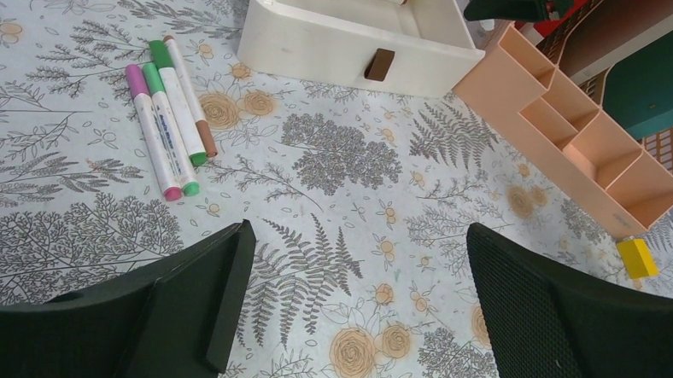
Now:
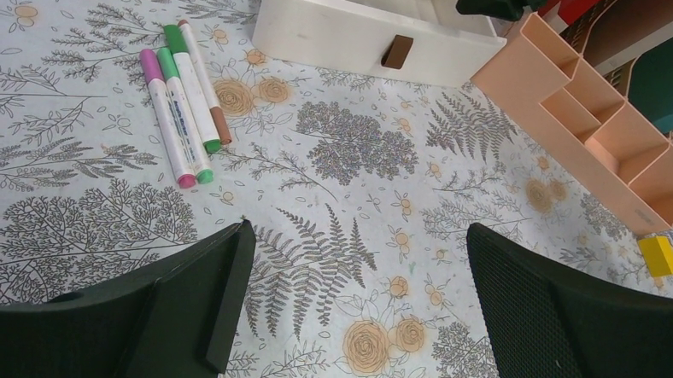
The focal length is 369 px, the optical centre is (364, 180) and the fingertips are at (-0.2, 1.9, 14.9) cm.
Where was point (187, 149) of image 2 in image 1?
[173, 162]
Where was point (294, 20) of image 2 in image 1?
[278, 35]
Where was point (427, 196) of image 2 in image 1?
[411, 204]
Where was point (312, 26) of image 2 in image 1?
[295, 40]
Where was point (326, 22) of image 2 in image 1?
[310, 37]
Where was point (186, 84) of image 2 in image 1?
[172, 98]
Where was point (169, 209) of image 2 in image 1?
[155, 222]
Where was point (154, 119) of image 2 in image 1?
[140, 133]
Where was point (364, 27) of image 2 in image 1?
[346, 41]
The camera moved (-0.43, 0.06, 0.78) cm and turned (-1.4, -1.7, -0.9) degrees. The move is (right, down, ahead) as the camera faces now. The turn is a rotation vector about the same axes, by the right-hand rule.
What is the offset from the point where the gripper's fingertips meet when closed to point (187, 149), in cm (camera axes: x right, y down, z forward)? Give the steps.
Match in image 1: (173, 162)
Lens distortion: small
Without the rotation = (173, 162) rotated by (1.4, 1.7, 0.9) degrees = (187, 150)
Shift in y = 150 - 149 = 1 px, too small to triangulate
Depth ~ 28.1 cm
Right of the camera = (x - centre x) * depth / focal length = (187 - 364) * 28.1 / 369 = -13.5 cm
Down from the camera = (y - centre y) * depth / focal length = (149 - 180) * 28.1 / 369 = -2.4 cm
Offset = (right, down, depth) - fingertips = (-13.5, -2.4, 28.1) - (-0.2, 1.9, 14.9) = (-13.3, -4.3, 13.2) cm
Would closing now pinch that exact spot? no
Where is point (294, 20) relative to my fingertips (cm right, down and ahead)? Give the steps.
Match in image 1: (278, 35)
Lens distortion: small
Without the rotation = (278, 35) rotated by (1.4, 1.7, 0.9) degrees = (291, 24)
Shift in y = 24 - 20 = 4 px, too small to triangulate
Depth ~ 32.0 cm
Right of the camera ~ -6.1 cm
Down from the camera ~ -14.1 cm
Offset = (right, down, depth) - fingertips = (-6.1, -14.1, 32.0) - (-0.2, 1.9, 14.9) = (-5.9, -16.0, 17.1) cm
Would closing now pinch that exact spot? no
